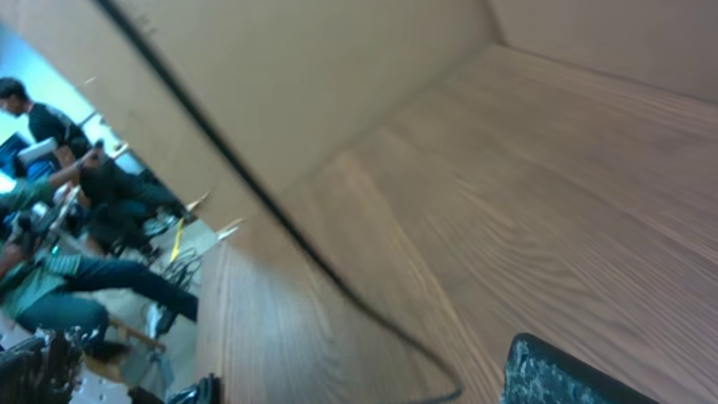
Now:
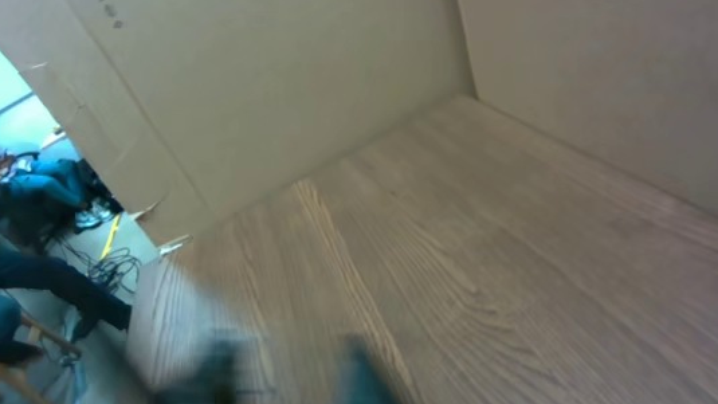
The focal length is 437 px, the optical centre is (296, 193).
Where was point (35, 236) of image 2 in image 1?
[111, 247]
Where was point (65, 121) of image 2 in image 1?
[118, 128]
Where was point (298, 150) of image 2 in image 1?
[334, 124]
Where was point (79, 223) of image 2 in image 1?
[148, 231]
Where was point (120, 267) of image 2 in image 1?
[189, 267]
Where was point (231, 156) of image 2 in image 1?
[271, 138]
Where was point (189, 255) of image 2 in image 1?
[245, 237]
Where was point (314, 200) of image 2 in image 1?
[355, 169]
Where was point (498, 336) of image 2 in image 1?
[539, 265]
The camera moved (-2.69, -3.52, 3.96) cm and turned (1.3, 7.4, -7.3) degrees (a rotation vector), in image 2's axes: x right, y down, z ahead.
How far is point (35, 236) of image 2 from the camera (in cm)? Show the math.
In image 1: (111, 247)
Lens distortion: small
Corrected for the turn = (111, 247) rotated by (-1.3, -7.4, 7.3) degrees = (33, 232)
Disparity in y = 232 - 236 = -4 px, too small to triangulate
Estimated depth ~ 340.1 cm
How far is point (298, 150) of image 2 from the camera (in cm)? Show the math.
In image 1: (334, 124)
Lens distortion: small
Corrected for the turn = (334, 124) rotated by (-1.3, -7.4, 7.3) degrees = (285, 136)
Disparity in y = 136 - 150 = -14 px
Pixels from centre = 136 - 193 = -57 px
Depth = (focal length * move down - pixels from centre * move ahead) / disparity = (437 * (-3.52) - (-57) * 3.96) / (-14) = (-1538.24 - (-225.72)) / (-14) = -1312.52 / (-14) = 93.8 cm
